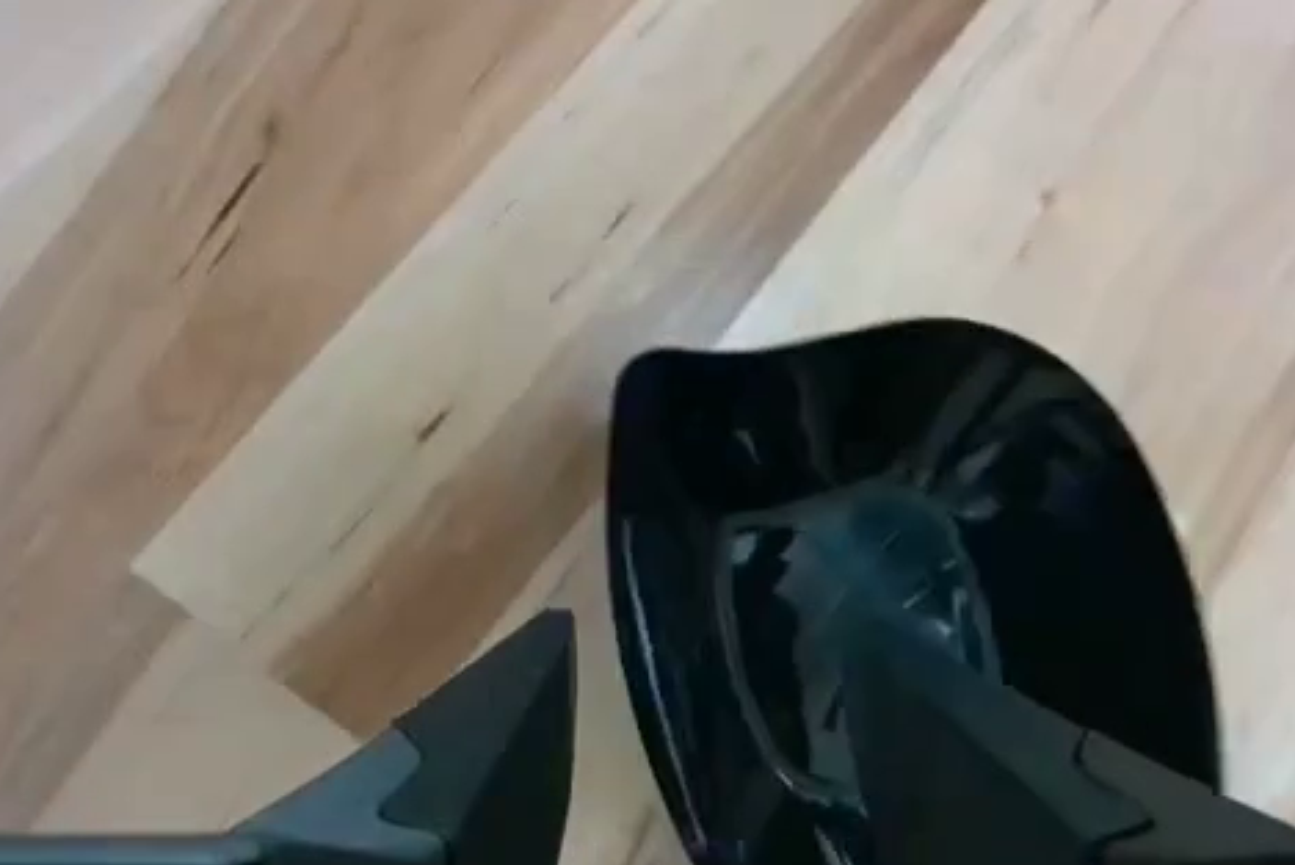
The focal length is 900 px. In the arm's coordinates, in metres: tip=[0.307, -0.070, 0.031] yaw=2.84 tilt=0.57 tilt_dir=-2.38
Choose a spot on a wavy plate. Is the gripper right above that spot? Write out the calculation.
Wavy plate: pixel (942, 526)
Going straight down, the gripper lands at: (699, 658)
Error right in the image ≈ 0.045 m
Error up in the image ≈ 0.019 m
Image right, in the arm's axes = (cos(yaw), sin(yaw)) = (cos(2.84), sin(2.84)) = (-0.955, 0.297)
Image up, in the arm's axes = (-sin(yaw), cos(yaw)) = (-0.297, -0.955)
Move = error right * image right + error up * image up = 0.045 * (-0.955, 0.297) + 0.019 * (-0.297, -0.955) = (-0.049, -0.005) m
Target = tip + move = (0.307, -0.070) + (-0.049, -0.005) = (0.258, -0.075) m
Distance to move = sqrt((-0.049)^2 + (-0.005)^2) = 0.049 m
Lined up (within 0.02 m)? 0.049 >= 0.02, so no
